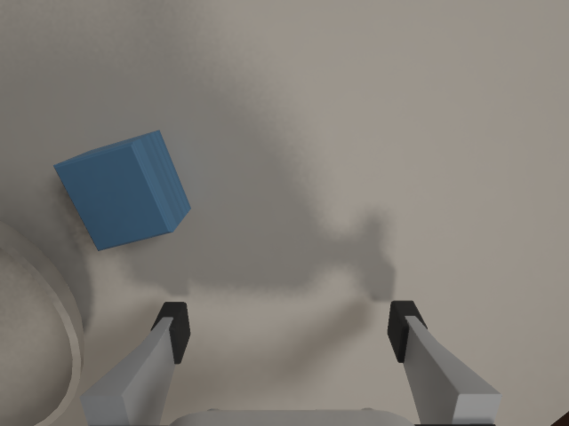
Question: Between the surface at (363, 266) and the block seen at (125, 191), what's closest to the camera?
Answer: The block seen at (125, 191).

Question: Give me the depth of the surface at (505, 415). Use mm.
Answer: ~173 mm.

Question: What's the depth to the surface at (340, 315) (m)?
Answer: ~0.155 m.

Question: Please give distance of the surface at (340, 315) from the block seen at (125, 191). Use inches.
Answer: ~3.8 in.

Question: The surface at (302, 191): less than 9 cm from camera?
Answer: No.

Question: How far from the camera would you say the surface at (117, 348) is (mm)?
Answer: ~167 mm.

